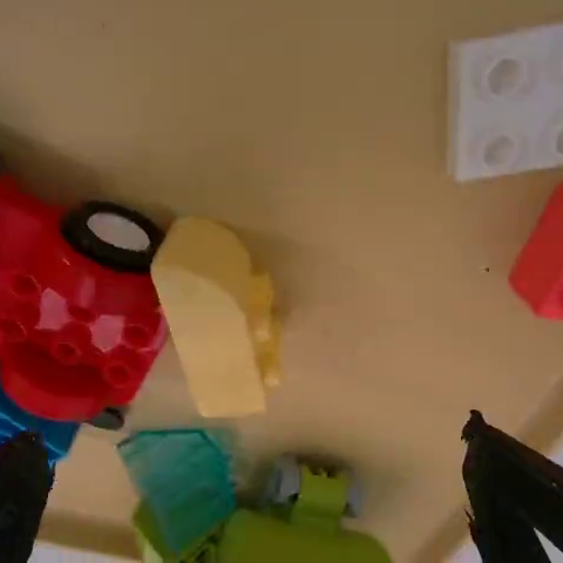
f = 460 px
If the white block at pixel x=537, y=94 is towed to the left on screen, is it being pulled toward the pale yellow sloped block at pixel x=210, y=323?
yes
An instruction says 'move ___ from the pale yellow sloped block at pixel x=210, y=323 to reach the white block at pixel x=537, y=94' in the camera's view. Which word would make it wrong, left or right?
left
